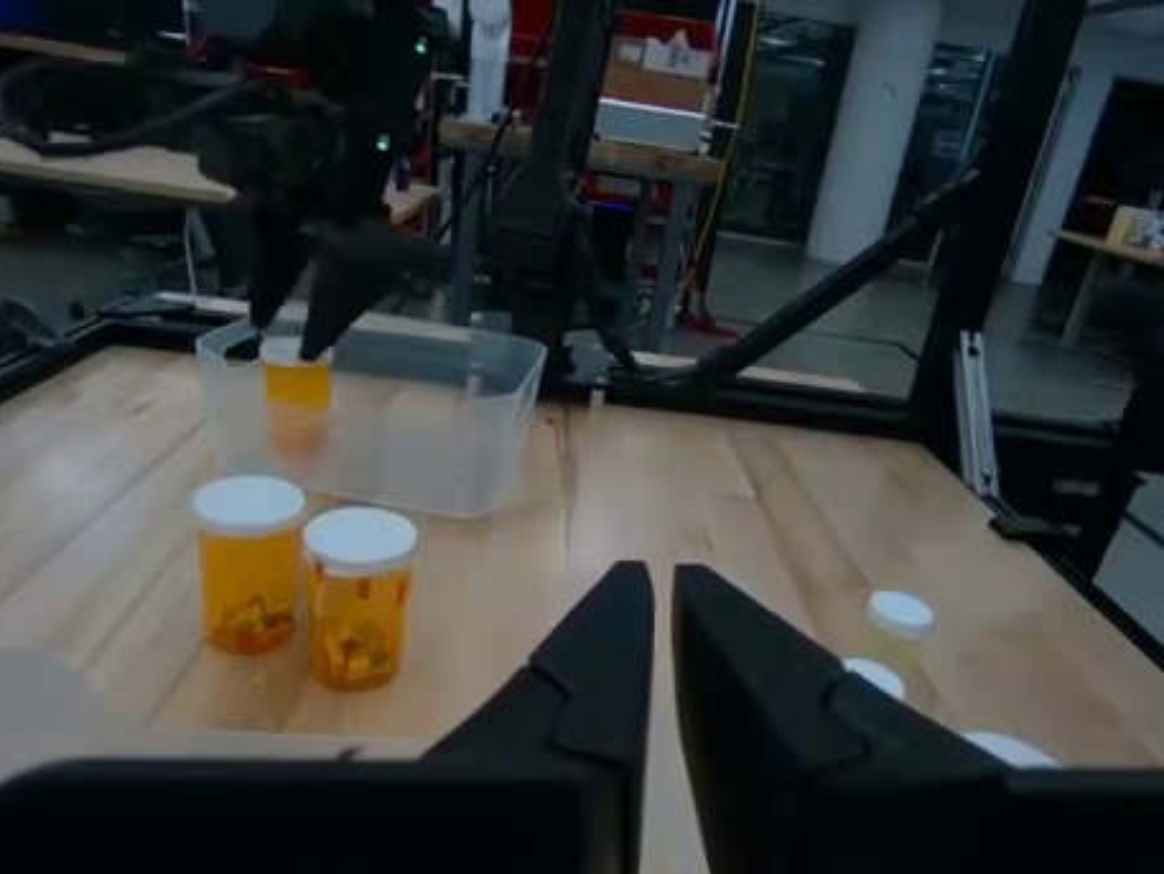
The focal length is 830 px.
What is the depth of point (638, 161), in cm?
222.1
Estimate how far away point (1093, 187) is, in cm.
458.6
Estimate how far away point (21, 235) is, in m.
4.30
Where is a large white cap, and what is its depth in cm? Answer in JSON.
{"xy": [902, 612], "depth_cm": 35.9}
